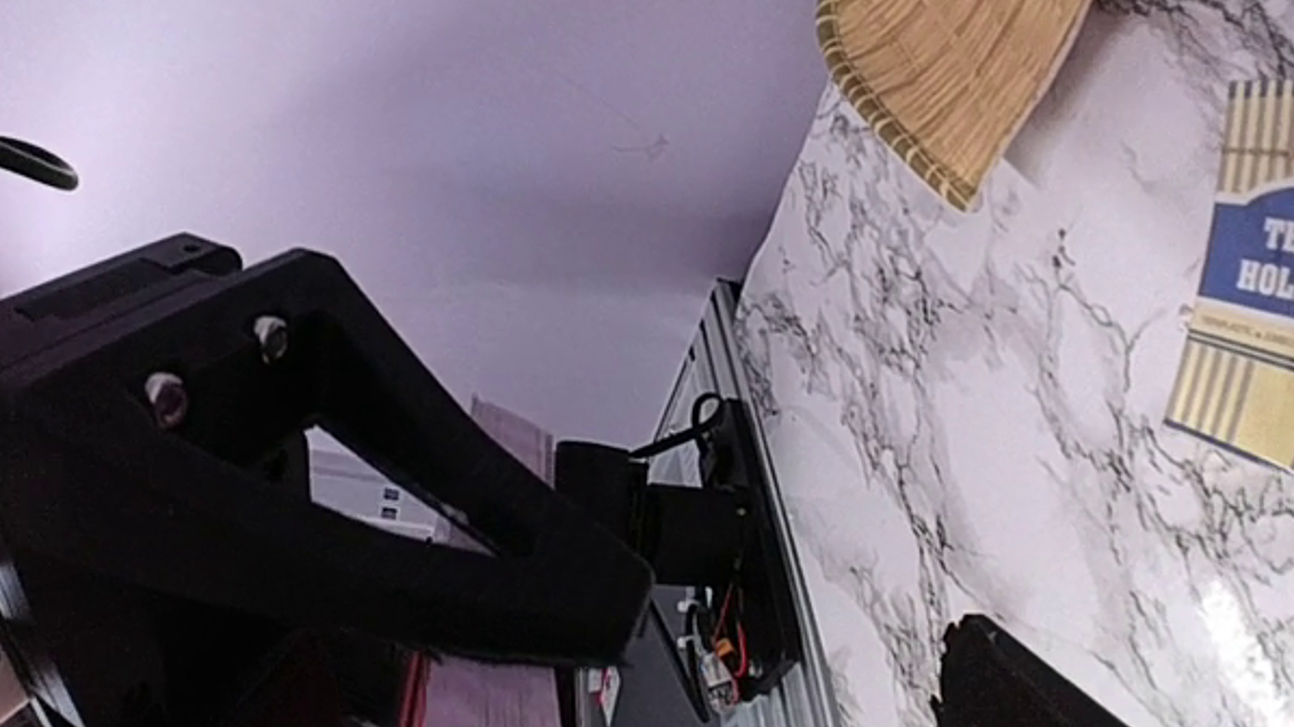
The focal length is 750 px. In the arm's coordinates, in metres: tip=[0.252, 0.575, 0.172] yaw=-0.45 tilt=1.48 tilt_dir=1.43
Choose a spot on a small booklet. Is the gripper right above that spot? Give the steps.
Small booklet: at (1260, 381)
Spot straight below the gripper: (641, 677)
Offset right in the picture: about 0.041 m
Offset up in the picture: about 0.046 m
Picture right, in the arm's axes = (cos(yaw), sin(yaw)) = (cos(-0.45), sin(-0.45)) = (0.900, -0.435)
Picture up, in the arm's axes = (-sin(yaw), cos(yaw)) = (0.435, 0.900)
Move = offset right * picture right + offset up * picture up = 0.041 * (0.900, -0.435) + 0.046 * (0.435, 0.900) = (0.057, 0.024) m
Target = tip + move = (0.252, 0.575) + (0.057, 0.024) = (0.309, 0.599) m
Distance to move = sqrt(0.057^2 + 0.024^2) = 0.062 m
Lined up (within 0.02 m)? 0.062 >= 0.02, so no
